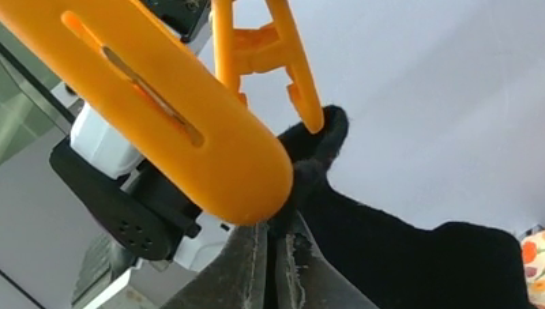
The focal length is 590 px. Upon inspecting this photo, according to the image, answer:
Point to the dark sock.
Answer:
[431, 268]

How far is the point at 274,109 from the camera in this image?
0.798 m

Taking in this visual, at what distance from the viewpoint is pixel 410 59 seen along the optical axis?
0.694 m

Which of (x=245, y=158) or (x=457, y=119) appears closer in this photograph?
(x=245, y=158)

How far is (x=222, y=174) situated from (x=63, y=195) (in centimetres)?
248.3

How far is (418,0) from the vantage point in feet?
2.148

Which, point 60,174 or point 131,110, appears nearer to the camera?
point 131,110

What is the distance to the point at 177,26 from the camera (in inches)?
13.01

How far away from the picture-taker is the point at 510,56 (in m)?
0.648

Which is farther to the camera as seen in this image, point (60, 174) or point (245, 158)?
point (60, 174)

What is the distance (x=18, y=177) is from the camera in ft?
7.913

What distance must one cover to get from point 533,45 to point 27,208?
2.157m

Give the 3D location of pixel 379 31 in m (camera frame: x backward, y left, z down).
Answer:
(-0.691, -0.126, -0.145)

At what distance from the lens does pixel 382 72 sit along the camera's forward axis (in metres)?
0.718

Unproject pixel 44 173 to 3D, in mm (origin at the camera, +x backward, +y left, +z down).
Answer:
(-2445, 944, 79)

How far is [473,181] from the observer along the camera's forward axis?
74.8cm

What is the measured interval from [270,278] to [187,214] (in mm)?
404

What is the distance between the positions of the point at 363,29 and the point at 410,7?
63 mm
